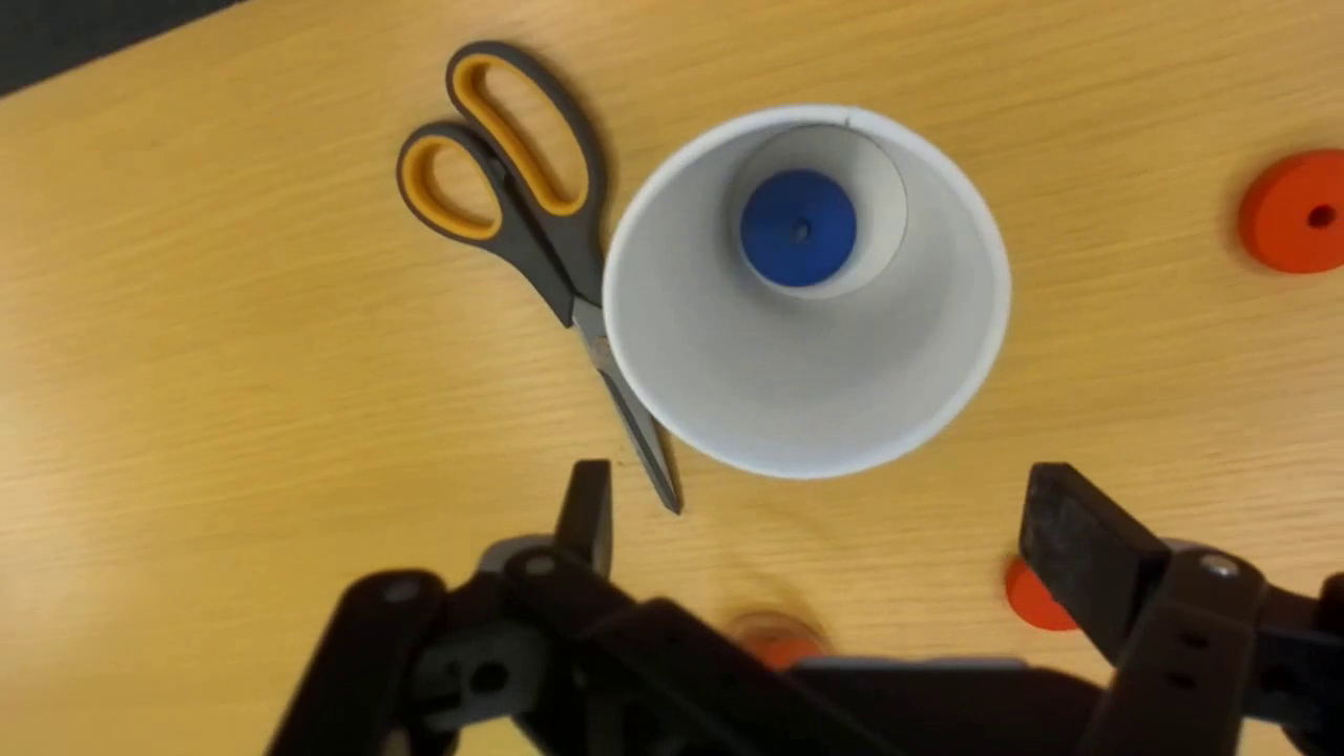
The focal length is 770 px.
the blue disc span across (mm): 40
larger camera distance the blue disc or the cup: blue disc
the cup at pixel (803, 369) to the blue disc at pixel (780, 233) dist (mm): 65
